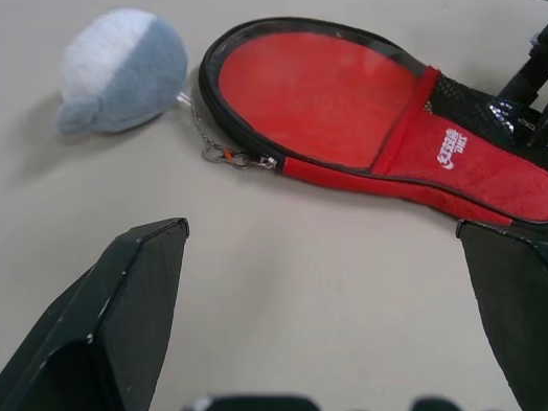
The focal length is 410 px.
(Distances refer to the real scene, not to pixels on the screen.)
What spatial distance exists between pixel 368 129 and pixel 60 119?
182 mm

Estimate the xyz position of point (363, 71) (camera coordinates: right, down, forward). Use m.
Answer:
(0.067, -0.101, 0.304)

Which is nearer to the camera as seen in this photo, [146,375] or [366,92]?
[146,375]

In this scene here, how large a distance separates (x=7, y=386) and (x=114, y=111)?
0.645 feet

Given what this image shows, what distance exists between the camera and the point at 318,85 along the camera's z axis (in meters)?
0.29

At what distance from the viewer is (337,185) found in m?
0.24

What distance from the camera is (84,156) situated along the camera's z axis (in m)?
0.23

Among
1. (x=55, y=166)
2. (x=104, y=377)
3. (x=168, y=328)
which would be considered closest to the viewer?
(x=104, y=377)

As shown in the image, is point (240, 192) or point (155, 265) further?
point (240, 192)

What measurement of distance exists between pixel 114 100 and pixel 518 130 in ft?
0.85

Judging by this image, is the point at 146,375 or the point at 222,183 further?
the point at 222,183

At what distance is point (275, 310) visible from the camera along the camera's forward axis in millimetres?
193

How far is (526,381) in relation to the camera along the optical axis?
0.07 m

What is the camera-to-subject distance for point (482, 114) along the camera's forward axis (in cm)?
27.7

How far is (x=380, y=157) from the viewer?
249mm

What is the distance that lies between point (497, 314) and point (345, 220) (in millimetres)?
154

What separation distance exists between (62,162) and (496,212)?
249 millimetres

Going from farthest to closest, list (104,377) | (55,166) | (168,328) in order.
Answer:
(55,166) → (168,328) → (104,377)

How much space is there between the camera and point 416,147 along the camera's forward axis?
0.847 feet

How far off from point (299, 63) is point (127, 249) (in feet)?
0.84

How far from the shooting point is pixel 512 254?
7.8 centimetres

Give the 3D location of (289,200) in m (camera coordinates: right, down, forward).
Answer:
(0.009, -0.003, 0.238)

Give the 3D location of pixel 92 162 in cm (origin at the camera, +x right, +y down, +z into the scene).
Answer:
(-10.1, -2.4, 23.2)
